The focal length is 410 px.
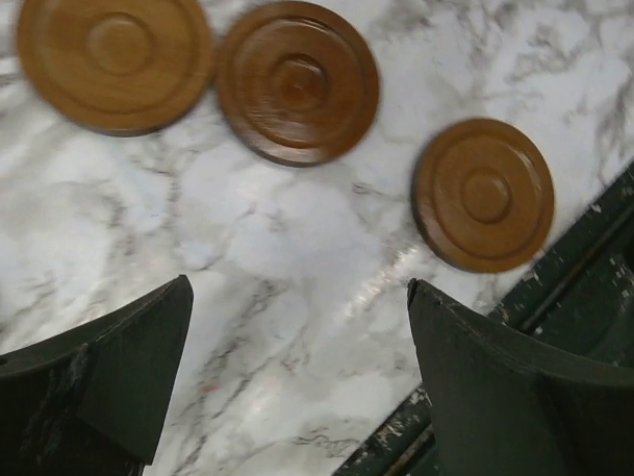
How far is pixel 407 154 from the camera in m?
0.284

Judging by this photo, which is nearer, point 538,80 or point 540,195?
point 540,195

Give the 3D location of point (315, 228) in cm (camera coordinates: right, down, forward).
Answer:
(-0.1, -0.6, 26.3)

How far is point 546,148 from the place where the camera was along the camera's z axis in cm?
31.1

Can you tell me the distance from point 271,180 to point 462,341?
0.610ft

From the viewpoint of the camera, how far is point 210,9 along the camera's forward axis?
0.865ft

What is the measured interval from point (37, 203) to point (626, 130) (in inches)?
16.92

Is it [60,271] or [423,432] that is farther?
[423,432]

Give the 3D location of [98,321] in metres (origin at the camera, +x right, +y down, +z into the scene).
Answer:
(-0.055, 0.021, 0.102)

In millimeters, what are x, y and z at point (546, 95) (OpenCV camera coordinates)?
(179, -112, 317)

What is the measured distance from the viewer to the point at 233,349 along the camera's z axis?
24.4 centimetres

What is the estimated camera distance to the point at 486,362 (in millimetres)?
84

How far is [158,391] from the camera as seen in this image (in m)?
0.119

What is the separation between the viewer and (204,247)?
247mm

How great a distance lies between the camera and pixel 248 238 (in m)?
0.253

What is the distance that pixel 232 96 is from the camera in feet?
0.819

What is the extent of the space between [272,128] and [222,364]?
146mm

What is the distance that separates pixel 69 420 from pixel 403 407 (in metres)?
0.229

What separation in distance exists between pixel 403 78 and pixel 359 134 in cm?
6.2

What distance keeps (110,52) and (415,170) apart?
0.676ft

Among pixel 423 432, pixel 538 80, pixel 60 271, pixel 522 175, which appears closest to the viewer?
pixel 60 271

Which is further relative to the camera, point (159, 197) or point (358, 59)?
point (358, 59)

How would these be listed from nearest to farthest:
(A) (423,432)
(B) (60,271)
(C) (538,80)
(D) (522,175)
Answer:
(B) (60,271), (A) (423,432), (D) (522,175), (C) (538,80)
